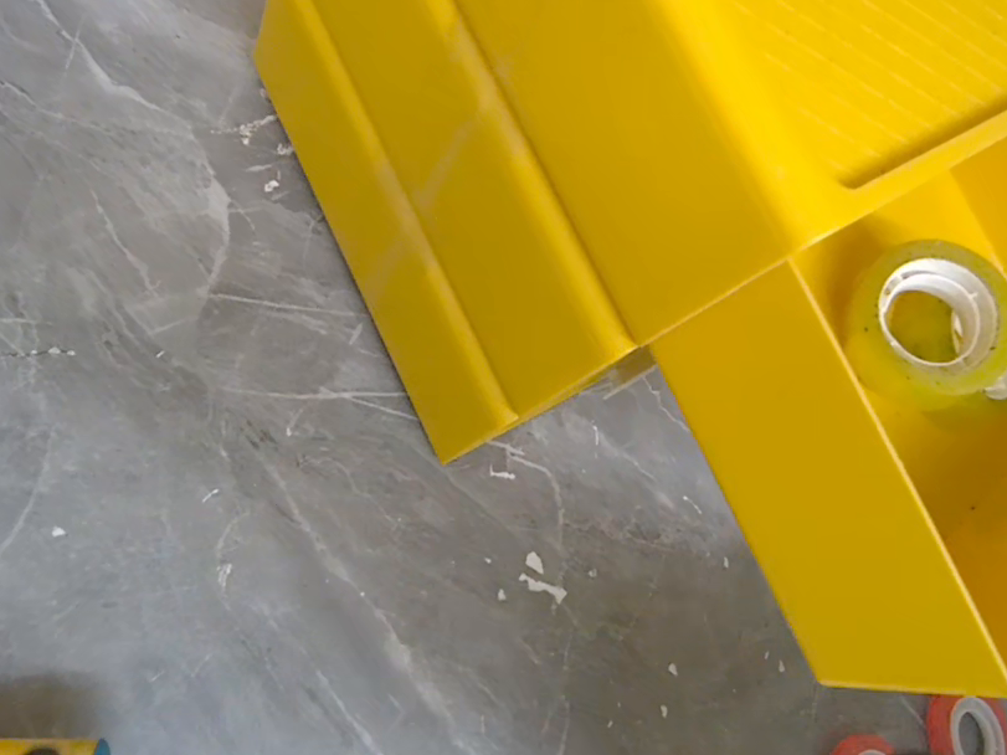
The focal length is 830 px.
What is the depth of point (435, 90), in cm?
27.9
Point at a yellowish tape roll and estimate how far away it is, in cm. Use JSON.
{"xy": [935, 311], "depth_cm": 27.8}
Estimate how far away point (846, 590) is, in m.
0.21
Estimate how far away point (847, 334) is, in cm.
27.0
